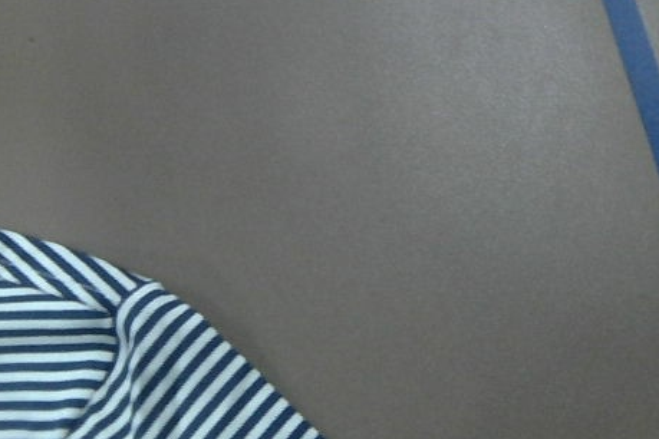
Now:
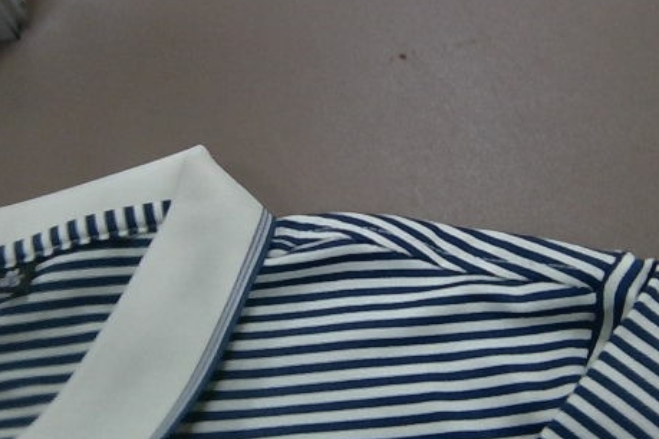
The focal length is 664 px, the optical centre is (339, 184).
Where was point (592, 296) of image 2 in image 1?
[108, 320]
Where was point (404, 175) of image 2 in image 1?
out of view
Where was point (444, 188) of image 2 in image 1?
[33, 189]
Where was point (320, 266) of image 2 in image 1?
out of view
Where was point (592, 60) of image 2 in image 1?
[214, 39]
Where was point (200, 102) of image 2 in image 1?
out of view
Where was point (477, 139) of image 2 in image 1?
[77, 134]
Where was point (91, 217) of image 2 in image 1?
out of view
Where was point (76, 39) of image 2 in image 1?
out of view
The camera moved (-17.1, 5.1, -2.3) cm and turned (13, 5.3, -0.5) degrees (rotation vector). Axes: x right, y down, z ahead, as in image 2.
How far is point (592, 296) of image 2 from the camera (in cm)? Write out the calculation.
Match in image 1: (108, 320)
Lens distortion: small
Without the rotation = (108, 320) rotated by (-13, -5.3, 0.5) degrees = (13, 494)
Shift in x = 13 - 592 = -579 px
Pixels from centre = 13 - 339 = -326 px
Depth = (focal length × move right - pixels from centre × move ahead) / shift = (664 × (-17.1) - (-326) × (-2.3)) / (-579) = (-11354.4 - 749.8) / (-579) = -12104.2 / (-579) = 20.9 cm
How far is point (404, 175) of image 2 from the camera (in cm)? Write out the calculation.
Match in image 1: out of view, so can't triangulate
Estimated depth ≈ 24.8 cm
